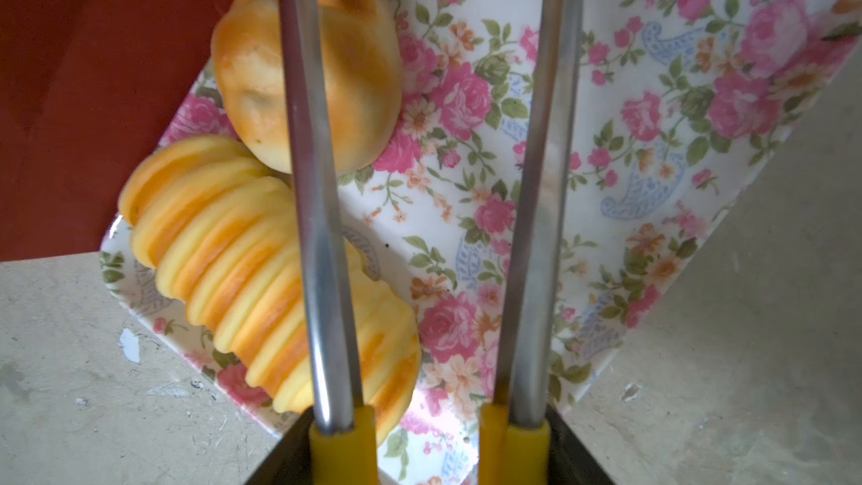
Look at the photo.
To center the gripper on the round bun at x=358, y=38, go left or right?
left
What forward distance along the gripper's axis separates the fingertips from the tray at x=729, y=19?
0.106 meters
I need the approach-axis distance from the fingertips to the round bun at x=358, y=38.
0.070 meters
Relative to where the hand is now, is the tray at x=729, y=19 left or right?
right
